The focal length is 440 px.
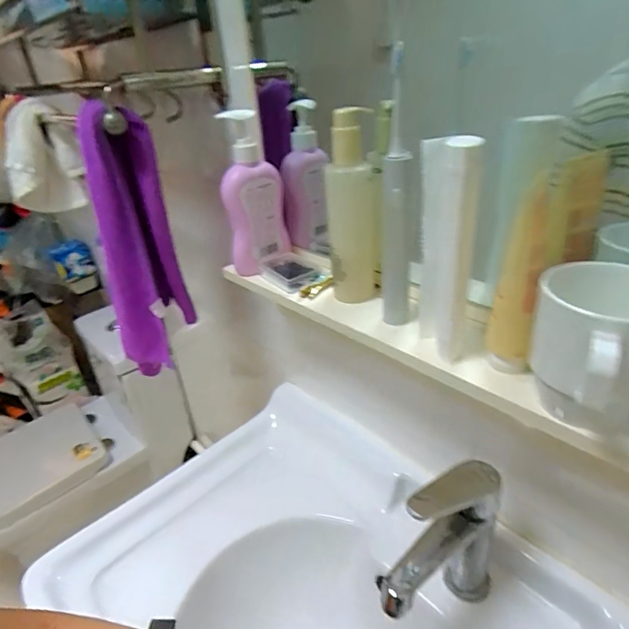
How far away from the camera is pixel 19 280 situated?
75.28 inches

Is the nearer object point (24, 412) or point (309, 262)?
point (309, 262)

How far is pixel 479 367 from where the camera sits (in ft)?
1.265

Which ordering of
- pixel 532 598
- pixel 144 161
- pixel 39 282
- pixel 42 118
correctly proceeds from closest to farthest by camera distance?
pixel 532 598 → pixel 144 161 → pixel 42 118 → pixel 39 282

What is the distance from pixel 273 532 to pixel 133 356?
14.05 inches

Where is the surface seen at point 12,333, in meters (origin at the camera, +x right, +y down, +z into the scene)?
(-1.315, 0.081, 1.912)

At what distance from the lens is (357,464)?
66.8cm

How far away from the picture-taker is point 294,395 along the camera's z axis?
2.576 feet

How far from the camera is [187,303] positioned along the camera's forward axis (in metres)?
0.721

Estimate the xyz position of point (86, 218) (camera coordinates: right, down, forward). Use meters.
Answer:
(-0.998, -0.422, 1.927)

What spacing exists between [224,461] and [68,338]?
4.926 ft

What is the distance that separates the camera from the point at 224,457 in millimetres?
745

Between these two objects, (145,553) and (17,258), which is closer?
(145,553)

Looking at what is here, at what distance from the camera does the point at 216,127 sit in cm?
83.1

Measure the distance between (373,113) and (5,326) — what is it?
2037mm

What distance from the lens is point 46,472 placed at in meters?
1.769

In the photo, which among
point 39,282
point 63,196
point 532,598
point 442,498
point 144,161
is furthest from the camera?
point 39,282

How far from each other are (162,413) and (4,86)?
1.520m

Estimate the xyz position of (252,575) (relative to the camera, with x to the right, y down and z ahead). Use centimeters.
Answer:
(-8.7, 36.6, 61.6)

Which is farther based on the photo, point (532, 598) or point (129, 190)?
point (129, 190)

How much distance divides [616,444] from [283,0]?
29.86 inches

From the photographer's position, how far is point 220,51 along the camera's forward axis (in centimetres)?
62.8

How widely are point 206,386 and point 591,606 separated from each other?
1196mm
